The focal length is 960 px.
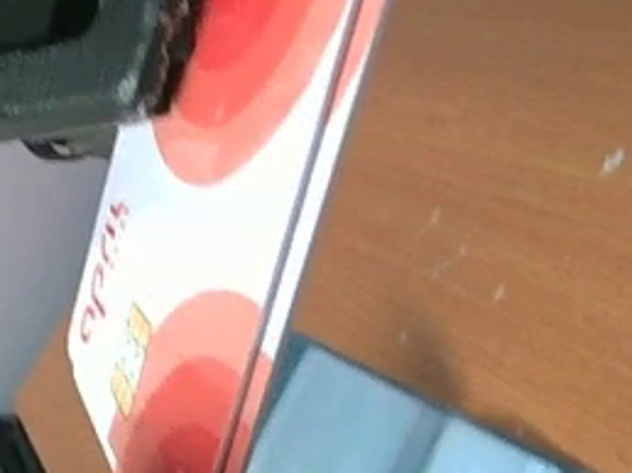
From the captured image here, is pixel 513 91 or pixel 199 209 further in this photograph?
pixel 513 91

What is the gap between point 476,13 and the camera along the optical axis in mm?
533

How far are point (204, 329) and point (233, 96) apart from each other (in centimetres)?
2.2

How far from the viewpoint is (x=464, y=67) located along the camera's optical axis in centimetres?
52.1

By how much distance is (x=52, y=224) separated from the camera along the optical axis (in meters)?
0.813

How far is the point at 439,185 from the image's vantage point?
490 mm

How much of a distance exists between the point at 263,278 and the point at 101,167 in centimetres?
76.6

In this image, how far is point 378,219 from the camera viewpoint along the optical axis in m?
0.515

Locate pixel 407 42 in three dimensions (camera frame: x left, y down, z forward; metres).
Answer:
(-0.052, -0.113, 0.571)

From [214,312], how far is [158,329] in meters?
0.014

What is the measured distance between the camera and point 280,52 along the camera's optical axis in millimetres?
85

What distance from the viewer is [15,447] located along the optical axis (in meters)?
0.744

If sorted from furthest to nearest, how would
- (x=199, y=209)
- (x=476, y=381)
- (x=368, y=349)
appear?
(x=368, y=349), (x=476, y=381), (x=199, y=209)

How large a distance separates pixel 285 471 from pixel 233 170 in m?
0.330

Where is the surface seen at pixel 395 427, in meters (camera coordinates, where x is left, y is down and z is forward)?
(-0.031, 0.077, 0.400)

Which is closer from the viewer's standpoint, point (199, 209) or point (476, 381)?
point (199, 209)

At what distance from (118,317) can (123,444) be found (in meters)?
0.015

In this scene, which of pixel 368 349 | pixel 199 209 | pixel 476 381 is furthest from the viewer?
pixel 368 349

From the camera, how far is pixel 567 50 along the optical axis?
46.6 centimetres

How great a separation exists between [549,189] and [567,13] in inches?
3.90

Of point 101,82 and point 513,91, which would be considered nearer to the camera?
point 101,82

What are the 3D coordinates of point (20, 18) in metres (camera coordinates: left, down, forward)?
(0.048, -0.035, 0.149)

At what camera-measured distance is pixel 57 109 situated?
0.119 m
